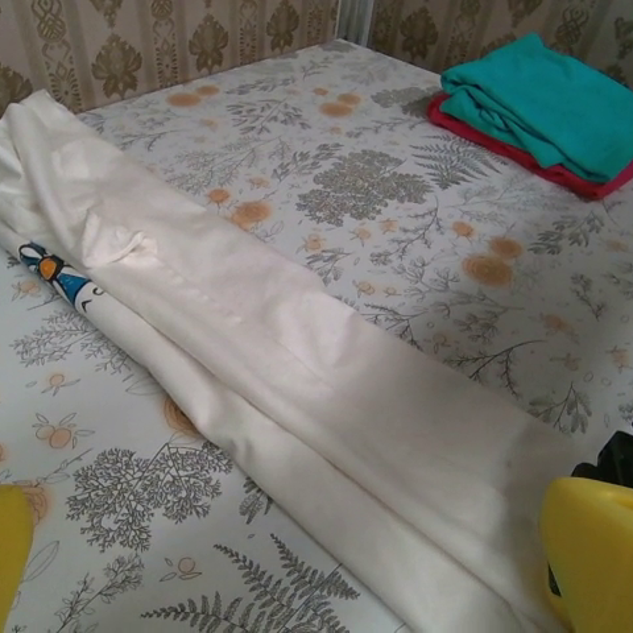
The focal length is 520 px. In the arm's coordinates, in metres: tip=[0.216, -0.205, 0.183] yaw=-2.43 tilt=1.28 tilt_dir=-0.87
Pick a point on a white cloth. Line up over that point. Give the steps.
White cloth: at (416, 474)
Going straight down, the gripper lands: below the image
Gap right in the image ≈ 0.082 m
Gap up in the image ≈ 0.103 m
Image right, in the arm's axes = (cos(yaw), sin(yaw)) = (cos(-2.43), sin(-2.43)) = (-0.757, -0.653)
Image up, in the arm's axes = (-sin(yaw), cos(yaw)) = (0.653, -0.757)
Move = gap right × image right + gap up × image up = 0.082 × (-0.757, -0.653) + 0.103 × (0.653, -0.757) = (0.005, -0.132) m
New position = tip + move = (0.216, -0.205) + (0.005, -0.132) = (0.221, -0.337) m
Distance to move = √(0.005² + (-0.132)²) = 0.132 m
Lined up already (within 0.02 m)? 0.132 ≥ 0.02, so no
